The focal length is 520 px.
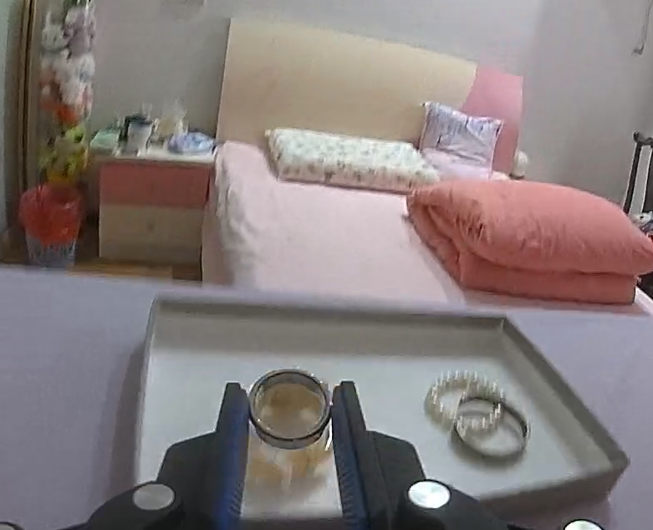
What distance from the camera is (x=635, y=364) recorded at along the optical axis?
50.6 cm

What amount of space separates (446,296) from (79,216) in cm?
141.0

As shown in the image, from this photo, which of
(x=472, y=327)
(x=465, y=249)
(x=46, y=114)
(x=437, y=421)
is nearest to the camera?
(x=437, y=421)

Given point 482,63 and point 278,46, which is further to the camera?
point 482,63

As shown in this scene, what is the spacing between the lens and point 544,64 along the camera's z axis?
95.13 inches

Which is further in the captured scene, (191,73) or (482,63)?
(482,63)

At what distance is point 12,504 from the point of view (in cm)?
22.3

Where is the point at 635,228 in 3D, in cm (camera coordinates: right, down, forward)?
(96.9, -11.6, 139.9)

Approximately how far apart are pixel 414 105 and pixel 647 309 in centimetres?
137.6

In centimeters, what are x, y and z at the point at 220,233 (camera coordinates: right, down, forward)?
(-32.2, -9.6, 153.9)

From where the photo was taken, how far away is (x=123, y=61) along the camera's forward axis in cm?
196.8

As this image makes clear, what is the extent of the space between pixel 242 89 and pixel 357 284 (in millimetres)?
1232

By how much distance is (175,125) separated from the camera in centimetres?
203.9

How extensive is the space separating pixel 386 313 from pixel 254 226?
1.043 meters

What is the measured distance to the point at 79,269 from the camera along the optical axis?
1.875 metres

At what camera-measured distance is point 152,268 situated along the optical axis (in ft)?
6.553

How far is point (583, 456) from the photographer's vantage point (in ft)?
1.127

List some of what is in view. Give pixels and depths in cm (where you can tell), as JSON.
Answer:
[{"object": "grey tray", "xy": [563, 394], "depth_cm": 38.6}, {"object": "silver bangle", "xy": [478, 415]}, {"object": "beige bracelet", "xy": [288, 464]}, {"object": "silver ring", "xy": [290, 417]}]
